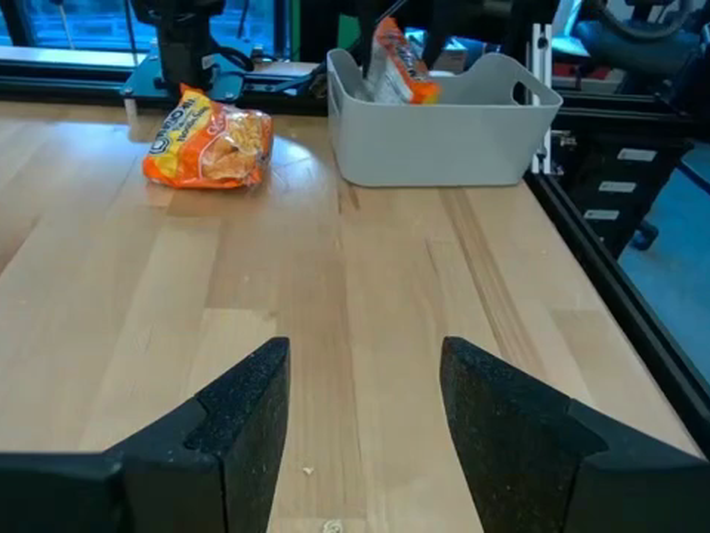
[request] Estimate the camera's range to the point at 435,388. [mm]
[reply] 281 mm.
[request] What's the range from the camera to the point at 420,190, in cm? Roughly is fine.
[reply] 45 cm.
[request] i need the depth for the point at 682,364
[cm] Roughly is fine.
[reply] 31 cm.
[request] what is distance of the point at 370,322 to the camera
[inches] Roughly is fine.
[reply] 12 in.
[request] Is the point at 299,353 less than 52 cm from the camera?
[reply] Yep.
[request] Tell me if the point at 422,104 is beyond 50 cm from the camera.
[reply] Nope.
